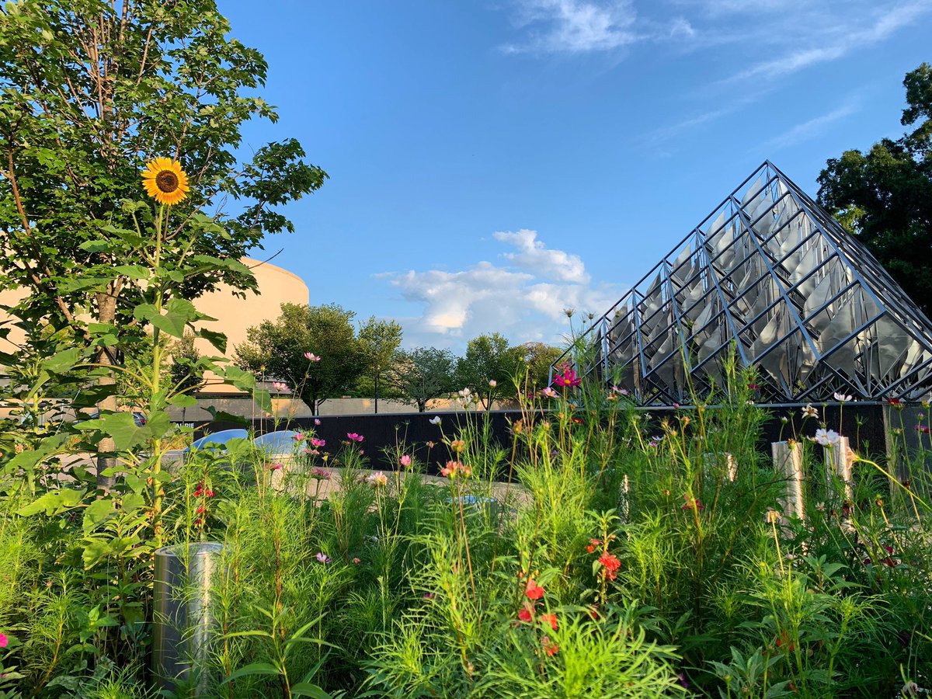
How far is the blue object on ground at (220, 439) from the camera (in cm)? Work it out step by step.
Opposite edges: (190, 445), (248, 434)
Physical size ≈ 36.2 cm
Size in pixels = √((248 - 190)² + (445 - 434)²) = 59 px
Focal length ≈ 560 px
Depth = focal length · physical size / size in pixels = 560 · 36.2 / 59 = 343.6 cm
